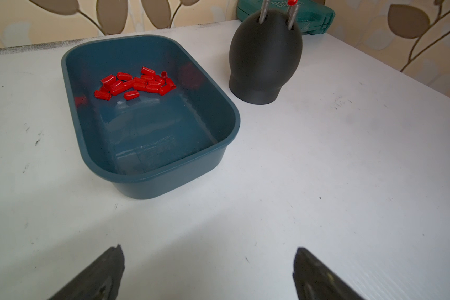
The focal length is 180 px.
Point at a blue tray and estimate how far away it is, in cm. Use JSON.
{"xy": [151, 141], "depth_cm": 24.9}
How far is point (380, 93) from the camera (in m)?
0.39
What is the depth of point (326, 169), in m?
0.25
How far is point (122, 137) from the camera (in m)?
0.25
